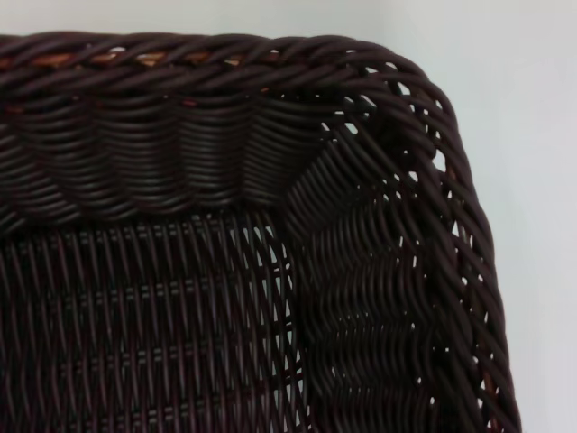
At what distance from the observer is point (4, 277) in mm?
268

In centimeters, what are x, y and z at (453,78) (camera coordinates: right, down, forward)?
(9.8, -8.6, 34.0)

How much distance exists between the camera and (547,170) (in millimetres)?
348

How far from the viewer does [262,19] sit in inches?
12.55

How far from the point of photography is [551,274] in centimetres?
33.4

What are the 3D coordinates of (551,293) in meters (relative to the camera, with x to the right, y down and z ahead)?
(0.155, 0.046, 0.332)

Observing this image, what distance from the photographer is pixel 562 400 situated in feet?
1.058

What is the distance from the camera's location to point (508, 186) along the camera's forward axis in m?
0.337

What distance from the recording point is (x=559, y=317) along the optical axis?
1.086ft

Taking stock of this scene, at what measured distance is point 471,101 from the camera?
34.0cm

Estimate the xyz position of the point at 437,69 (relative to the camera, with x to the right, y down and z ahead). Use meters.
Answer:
(0.088, -0.091, 0.339)

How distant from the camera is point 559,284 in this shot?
1.099ft
